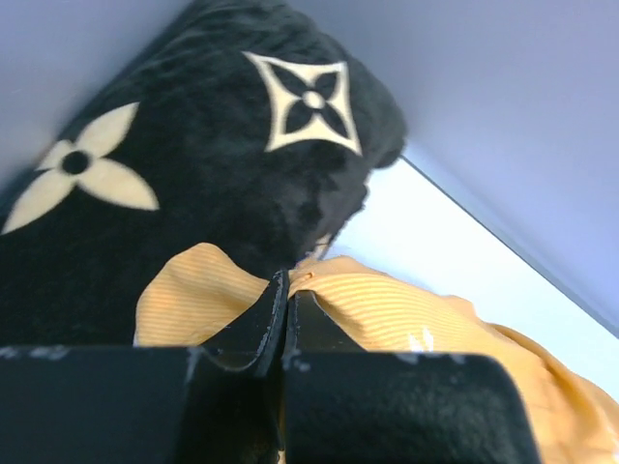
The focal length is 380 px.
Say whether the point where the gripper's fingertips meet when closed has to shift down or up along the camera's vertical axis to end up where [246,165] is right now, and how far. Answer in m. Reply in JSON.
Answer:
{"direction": "up", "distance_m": 0.086}

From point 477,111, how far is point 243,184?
1.347 feet

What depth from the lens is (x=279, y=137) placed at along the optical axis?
1.321 feet

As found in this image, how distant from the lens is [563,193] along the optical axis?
63.5cm

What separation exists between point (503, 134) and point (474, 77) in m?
0.111

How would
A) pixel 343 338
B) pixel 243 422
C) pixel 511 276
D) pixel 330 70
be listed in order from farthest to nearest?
pixel 511 276, pixel 330 70, pixel 343 338, pixel 243 422

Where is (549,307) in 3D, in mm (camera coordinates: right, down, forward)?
(503, 152, 785)

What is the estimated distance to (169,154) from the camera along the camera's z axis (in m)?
0.357

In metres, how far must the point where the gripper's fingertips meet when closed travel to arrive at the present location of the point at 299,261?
0.272

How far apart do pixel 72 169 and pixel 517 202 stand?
69.9cm

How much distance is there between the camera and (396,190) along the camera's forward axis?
26.63 inches

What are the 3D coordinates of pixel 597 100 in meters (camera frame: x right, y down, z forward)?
(0.374, -0.174, 0.489)

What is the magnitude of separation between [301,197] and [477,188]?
1.480 feet

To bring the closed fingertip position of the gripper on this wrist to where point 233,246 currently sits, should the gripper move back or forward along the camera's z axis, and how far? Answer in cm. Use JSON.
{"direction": "forward", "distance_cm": 22.0}

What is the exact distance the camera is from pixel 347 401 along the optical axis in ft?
0.101

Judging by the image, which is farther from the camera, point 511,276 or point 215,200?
point 511,276

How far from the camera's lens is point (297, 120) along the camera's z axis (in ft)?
1.361

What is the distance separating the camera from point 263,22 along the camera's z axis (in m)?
0.441

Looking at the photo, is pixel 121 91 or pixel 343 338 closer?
pixel 343 338

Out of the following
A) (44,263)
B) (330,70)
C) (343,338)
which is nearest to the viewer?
(343,338)

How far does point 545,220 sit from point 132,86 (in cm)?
70.9

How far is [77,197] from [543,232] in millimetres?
770

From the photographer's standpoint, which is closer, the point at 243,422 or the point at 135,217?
the point at 243,422

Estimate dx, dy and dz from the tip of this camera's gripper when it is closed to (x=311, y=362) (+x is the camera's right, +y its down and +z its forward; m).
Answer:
(0.005, -0.006, -0.117)

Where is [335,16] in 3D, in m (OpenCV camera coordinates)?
(0.042, -0.329, 0.574)

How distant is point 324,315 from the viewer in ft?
0.321

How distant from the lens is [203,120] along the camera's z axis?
375 mm
